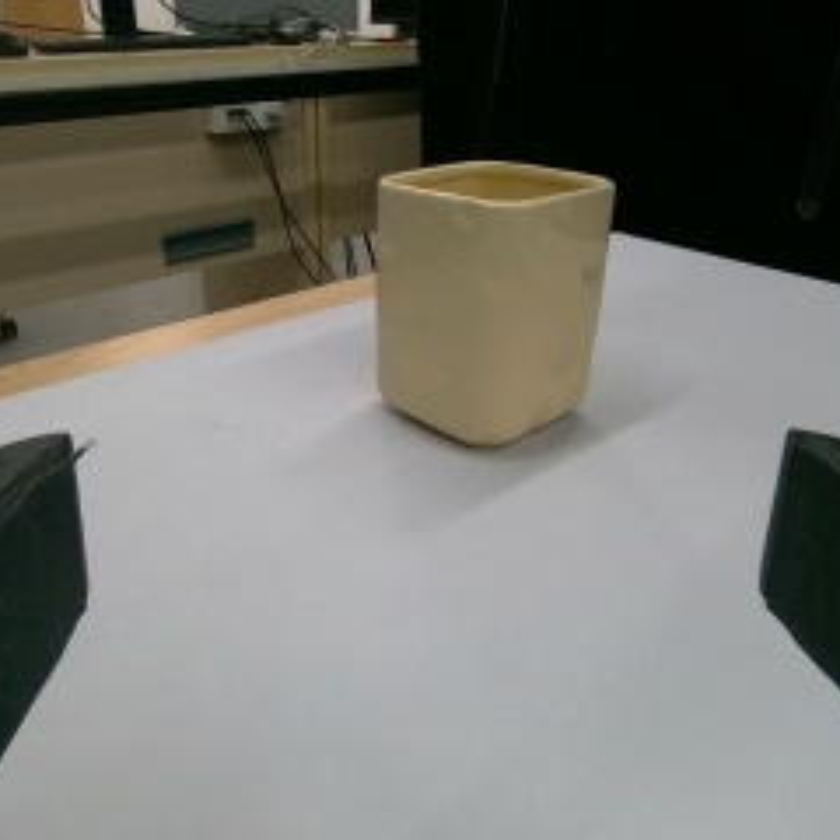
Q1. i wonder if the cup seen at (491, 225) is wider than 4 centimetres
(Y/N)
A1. Y

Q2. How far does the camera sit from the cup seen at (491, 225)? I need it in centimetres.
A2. around 28.7 centimetres

